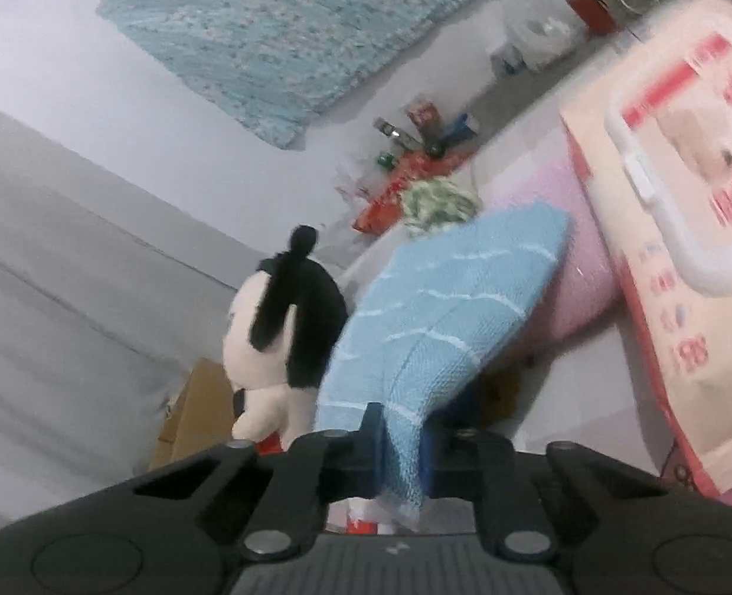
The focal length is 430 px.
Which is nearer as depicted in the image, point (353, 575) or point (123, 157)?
point (353, 575)

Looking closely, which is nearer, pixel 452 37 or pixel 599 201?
pixel 599 201

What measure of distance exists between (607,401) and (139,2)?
192.1 centimetres

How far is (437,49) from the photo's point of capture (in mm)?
1377

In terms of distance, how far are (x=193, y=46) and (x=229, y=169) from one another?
0.537 meters

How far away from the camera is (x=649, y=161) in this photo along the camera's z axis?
0.441ft

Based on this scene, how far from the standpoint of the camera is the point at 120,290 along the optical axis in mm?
1453

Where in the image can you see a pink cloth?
[575,267]

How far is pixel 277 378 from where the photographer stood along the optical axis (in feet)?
1.073

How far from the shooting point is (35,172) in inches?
50.05

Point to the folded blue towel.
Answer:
(439,314)

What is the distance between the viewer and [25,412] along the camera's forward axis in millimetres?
1164

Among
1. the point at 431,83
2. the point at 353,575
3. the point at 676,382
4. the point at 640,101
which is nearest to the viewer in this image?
the point at 353,575

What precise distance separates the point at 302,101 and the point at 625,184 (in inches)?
65.29

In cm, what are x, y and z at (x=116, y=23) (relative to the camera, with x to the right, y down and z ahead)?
(-105.3, -112.7, 135.1)

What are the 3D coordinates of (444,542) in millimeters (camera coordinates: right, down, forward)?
(11, 37, 59)

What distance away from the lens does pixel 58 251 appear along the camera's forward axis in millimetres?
1332

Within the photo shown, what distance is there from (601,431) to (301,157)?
183.4cm

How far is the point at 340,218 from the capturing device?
63.39 inches
